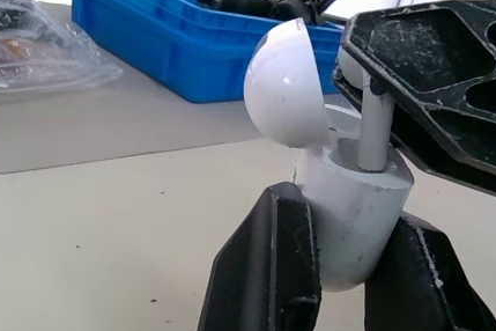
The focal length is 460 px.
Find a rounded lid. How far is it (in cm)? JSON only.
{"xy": [283, 98], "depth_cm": 6.9}
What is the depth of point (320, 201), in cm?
7.7
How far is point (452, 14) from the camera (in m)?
0.065
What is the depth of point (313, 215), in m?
0.078
